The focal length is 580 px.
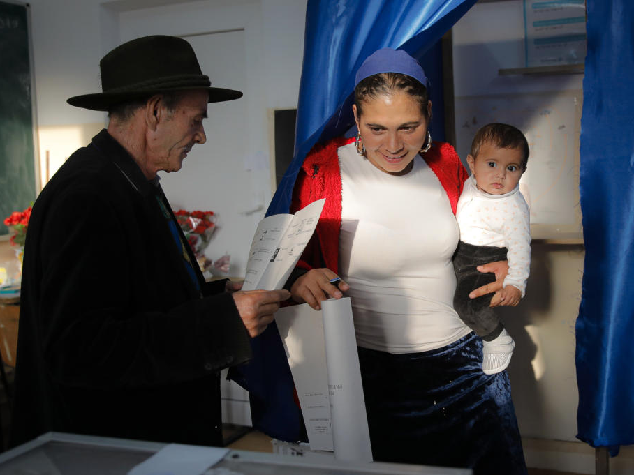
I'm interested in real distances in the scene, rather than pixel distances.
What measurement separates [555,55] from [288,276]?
1.92 meters

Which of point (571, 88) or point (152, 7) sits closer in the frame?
point (571, 88)

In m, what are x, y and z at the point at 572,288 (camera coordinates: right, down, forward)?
(1.11, 0.22, 2.54)

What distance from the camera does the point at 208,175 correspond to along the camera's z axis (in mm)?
3459

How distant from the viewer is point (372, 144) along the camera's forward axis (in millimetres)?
1381

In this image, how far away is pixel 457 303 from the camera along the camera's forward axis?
146cm

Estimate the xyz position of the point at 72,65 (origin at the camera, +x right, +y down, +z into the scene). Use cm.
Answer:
(-154, -109, 368)

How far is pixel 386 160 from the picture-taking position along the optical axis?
1389mm

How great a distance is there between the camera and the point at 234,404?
3.34 m

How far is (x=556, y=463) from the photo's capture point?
2.60m

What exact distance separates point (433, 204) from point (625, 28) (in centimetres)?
59

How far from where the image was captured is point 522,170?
4.91 feet

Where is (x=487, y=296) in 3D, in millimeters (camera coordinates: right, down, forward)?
(423, 147, 1447)

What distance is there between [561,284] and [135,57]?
2.07 metres

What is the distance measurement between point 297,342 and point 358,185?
42cm

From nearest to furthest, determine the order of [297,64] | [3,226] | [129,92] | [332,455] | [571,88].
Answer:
[129,92], [332,455], [571,88], [297,64], [3,226]

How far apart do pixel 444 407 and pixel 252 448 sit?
1753 mm

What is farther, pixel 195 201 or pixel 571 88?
pixel 195 201

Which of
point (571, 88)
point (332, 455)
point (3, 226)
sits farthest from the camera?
point (3, 226)

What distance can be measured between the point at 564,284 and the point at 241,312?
1910 millimetres

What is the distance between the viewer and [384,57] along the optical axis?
1.34m

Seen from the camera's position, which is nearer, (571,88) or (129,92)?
(129,92)

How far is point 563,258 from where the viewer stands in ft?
8.31
